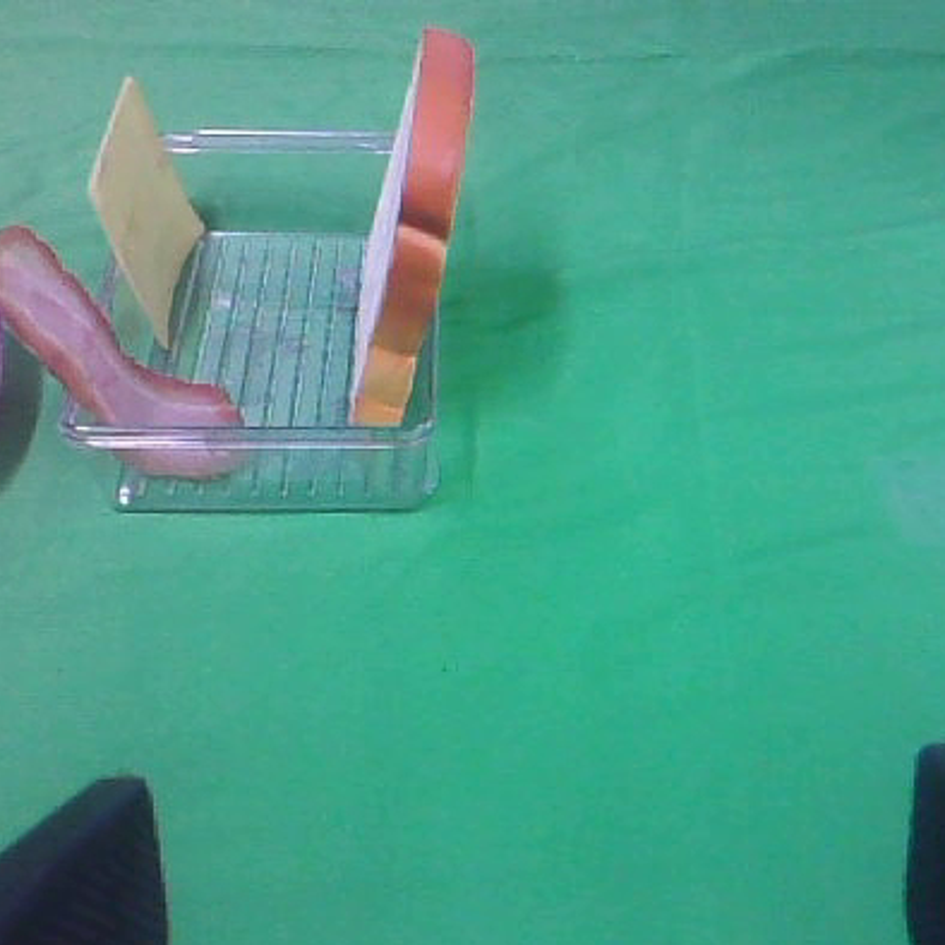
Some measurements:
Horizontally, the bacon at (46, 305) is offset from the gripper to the left.
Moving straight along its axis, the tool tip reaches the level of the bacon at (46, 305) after three hundred twenty-eight millimetres.
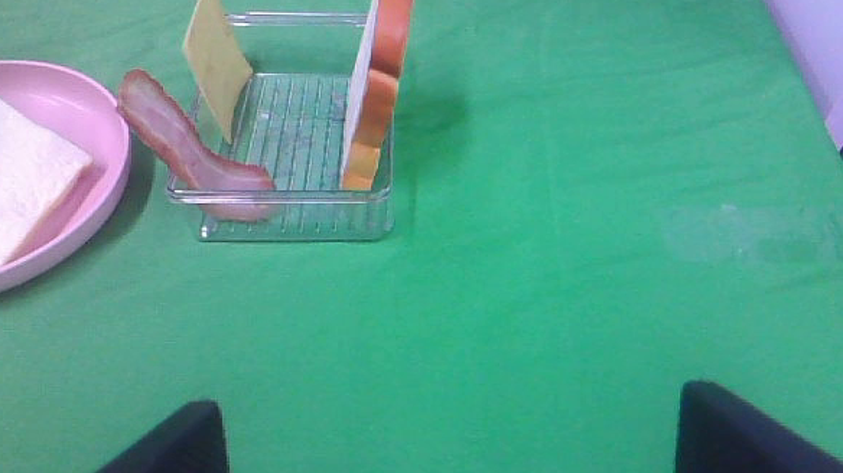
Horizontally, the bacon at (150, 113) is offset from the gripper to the left.
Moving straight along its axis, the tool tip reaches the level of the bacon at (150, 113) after three hundred twenty-five millimetres.
